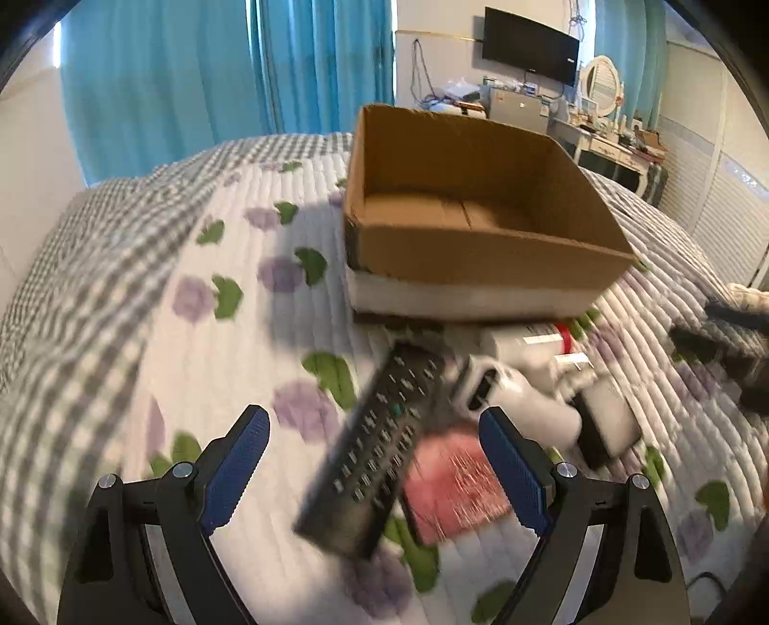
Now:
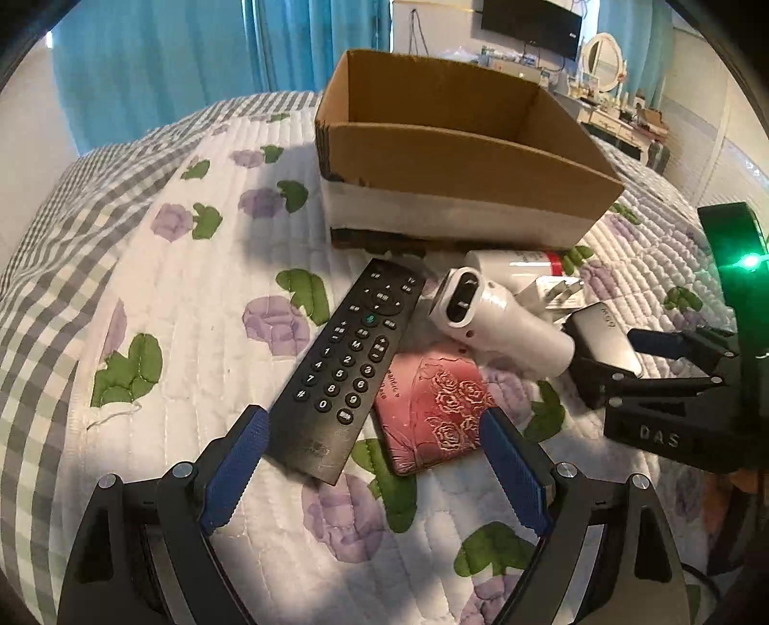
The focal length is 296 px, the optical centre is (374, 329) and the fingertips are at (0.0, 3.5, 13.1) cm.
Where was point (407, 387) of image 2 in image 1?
[430, 469]
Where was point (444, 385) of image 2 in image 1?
[462, 465]
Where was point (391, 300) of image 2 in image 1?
[415, 387]
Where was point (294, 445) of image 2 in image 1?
[332, 529]
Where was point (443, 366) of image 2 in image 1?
[462, 448]
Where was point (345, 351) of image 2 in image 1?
[375, 441]
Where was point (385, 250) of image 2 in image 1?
[404, 326]
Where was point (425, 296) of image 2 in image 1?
[444, 377]
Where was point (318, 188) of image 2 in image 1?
[339, 262]
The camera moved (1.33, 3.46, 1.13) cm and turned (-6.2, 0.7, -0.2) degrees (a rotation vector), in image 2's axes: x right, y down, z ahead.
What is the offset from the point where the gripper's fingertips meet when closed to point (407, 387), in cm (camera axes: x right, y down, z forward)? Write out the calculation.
In image 1: (430, 469)
Lens distortion: too large to triangulate
Depth: about 15.7 cm
Right of the camera = (x - centre x) * depth / focal length = (407 - 374) * 15.7 / 296 = 1.8 cm
Down from the camera = (y - centre y) * depth / focal length = (387 - 329) * 15.7 / 296 = 3.1 cm
From the fingertips = (right, down, depth) - fingertips = (1.8, 3.1, 15.7) - (0.0, 3.5, 13.1) = (1.8, -0.4, 2.6) cm
Between the fingers? no
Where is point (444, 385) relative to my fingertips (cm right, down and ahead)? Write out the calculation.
In image 1: (462, 465)
Lens distortion: too large to triangulate
Depth: about 15.9 cm
Right of the camera: about 3.9 cm
Down from the camera: about 3.1 cm
From the fingertips = (right, down, depth) - fingertips = (3.9, 3.1, 15.9) - (0.0, 3.5, 13.1) = (3.9, -0.4, 2.8) cm
Between the fingers? no
